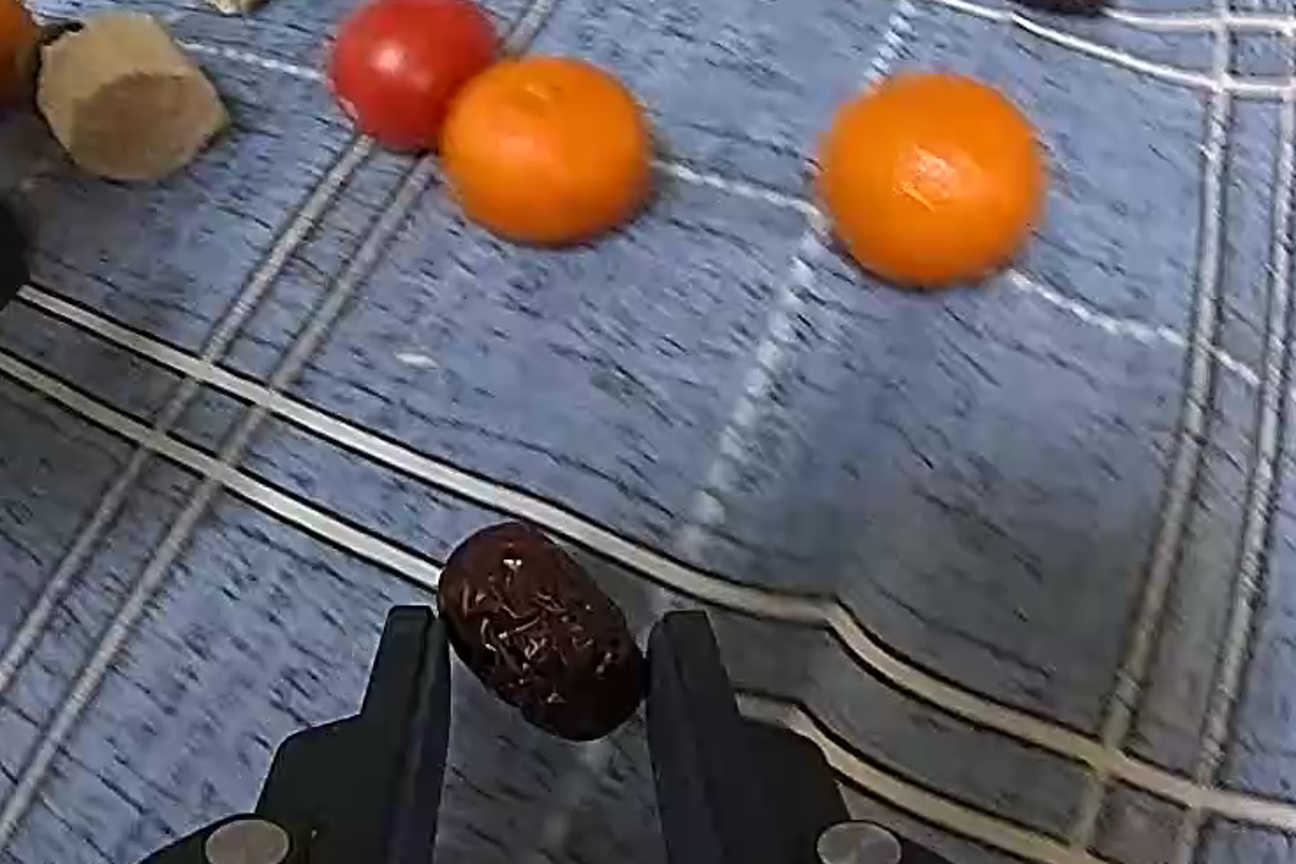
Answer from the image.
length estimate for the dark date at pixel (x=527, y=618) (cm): 2.7
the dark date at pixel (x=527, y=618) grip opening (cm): 1.7
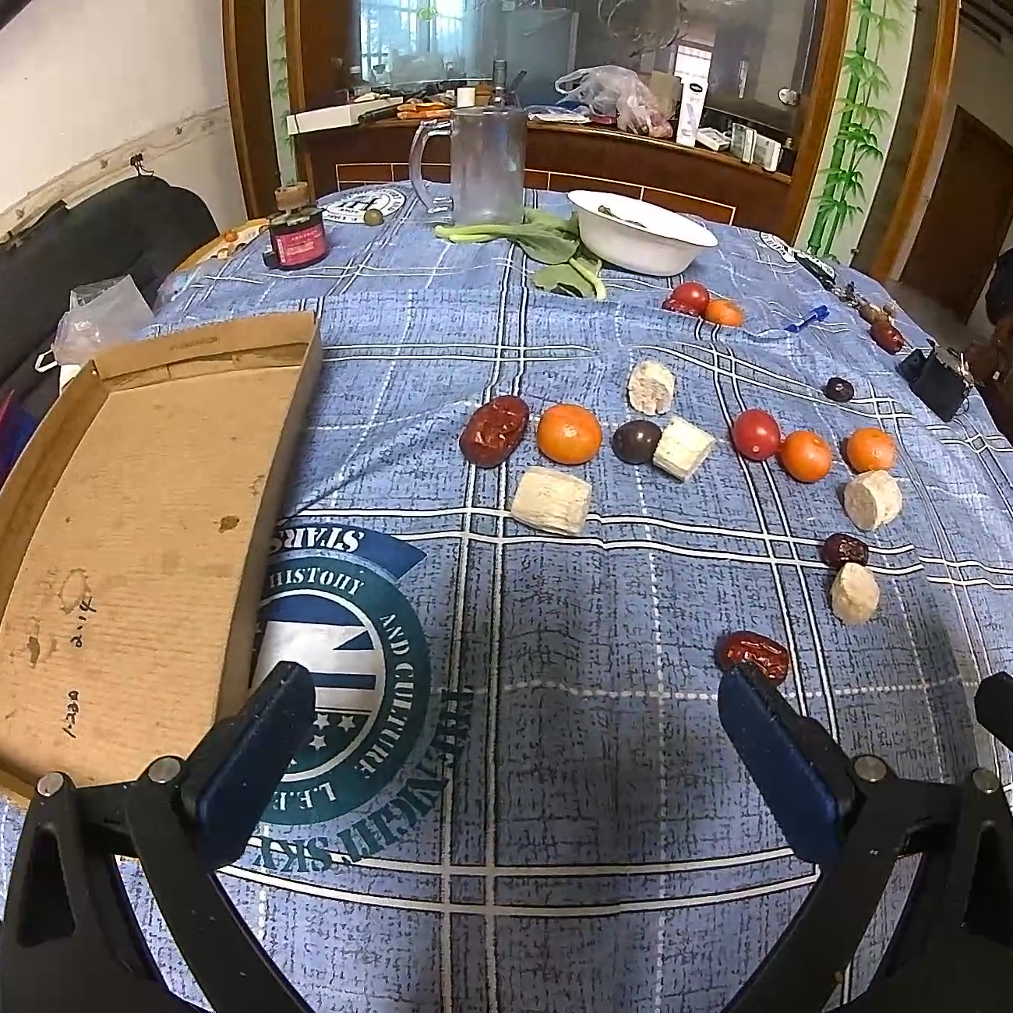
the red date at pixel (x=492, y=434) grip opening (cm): 2.7
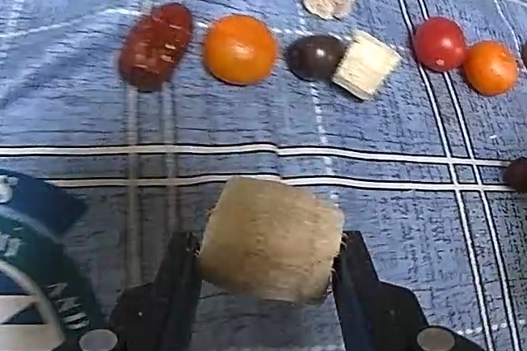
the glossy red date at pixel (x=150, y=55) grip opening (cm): 2.4
